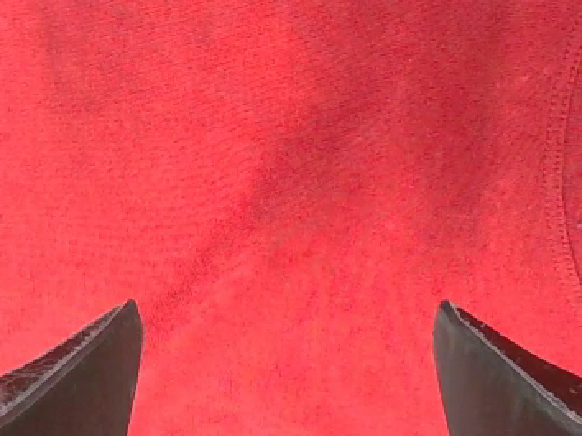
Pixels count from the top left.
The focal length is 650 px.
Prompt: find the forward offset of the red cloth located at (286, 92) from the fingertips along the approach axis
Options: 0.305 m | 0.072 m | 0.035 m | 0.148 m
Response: 0.072 m

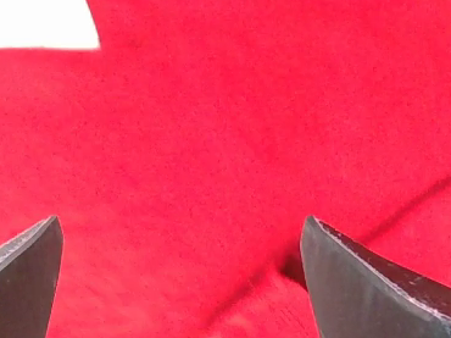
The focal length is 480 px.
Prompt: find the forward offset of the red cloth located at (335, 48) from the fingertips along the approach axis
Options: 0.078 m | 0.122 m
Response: 0.122 m

